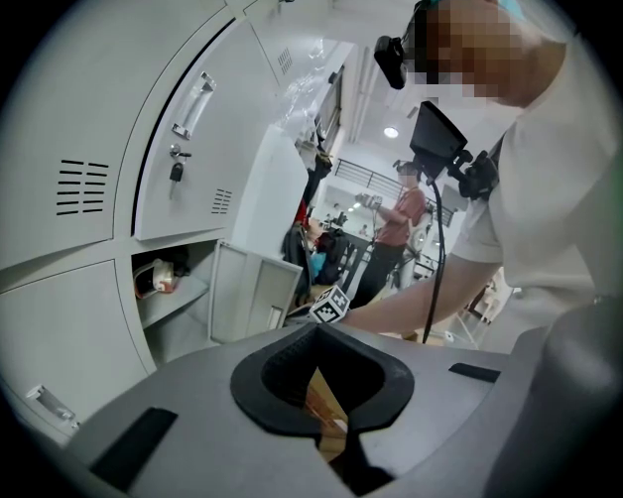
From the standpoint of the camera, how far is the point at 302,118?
714 mm

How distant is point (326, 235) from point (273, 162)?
2.694 ft

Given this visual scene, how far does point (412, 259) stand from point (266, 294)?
1.297 metres

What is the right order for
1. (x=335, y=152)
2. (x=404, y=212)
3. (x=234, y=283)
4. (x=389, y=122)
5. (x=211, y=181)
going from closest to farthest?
(x=211, y=181), (x=234, y=283), (x=404, y=212), (x=389, y=122), (x=335, y=152)

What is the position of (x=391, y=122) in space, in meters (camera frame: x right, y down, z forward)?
(2.678, -4.297, 3.831)

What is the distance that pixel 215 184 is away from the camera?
289 mm

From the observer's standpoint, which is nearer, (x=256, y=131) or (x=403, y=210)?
(x=256, y=131)

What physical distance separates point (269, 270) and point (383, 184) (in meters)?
6.630

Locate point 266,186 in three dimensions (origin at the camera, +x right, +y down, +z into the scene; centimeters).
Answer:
(-14.2, -19.9, 44.3)

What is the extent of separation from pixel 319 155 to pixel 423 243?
126.8cm

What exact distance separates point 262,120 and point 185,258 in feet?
1.706

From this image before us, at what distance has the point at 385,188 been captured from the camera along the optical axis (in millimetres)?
5624

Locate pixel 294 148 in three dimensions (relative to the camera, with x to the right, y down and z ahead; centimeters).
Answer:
(-6.6, -37.9, 50.3)

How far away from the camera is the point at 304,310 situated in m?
0.451

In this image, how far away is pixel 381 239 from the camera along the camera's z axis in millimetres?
1242

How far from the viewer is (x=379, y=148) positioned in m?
5.174

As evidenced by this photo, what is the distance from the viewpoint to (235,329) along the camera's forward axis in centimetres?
49.7

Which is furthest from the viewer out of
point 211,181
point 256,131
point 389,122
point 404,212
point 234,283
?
point 389,122

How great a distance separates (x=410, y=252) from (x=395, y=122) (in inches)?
208.90

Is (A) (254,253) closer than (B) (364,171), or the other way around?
(A) (254,253)

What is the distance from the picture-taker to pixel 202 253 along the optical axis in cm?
46.0

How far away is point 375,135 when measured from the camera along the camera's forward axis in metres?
4.730

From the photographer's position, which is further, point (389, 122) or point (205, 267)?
point (389, 122)
